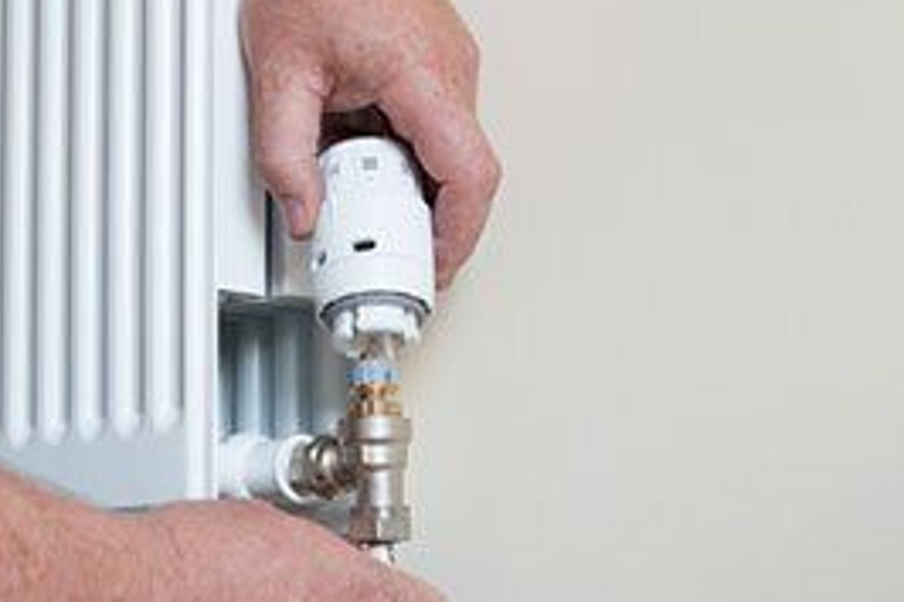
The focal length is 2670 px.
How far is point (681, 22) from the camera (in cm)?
107.4
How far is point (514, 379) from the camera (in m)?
1.12
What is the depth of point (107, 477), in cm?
114.4
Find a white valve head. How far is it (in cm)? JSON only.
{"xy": [372, 246], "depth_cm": 107.3}
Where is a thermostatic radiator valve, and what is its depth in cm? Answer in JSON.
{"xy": [372, 341], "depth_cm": 109.0}
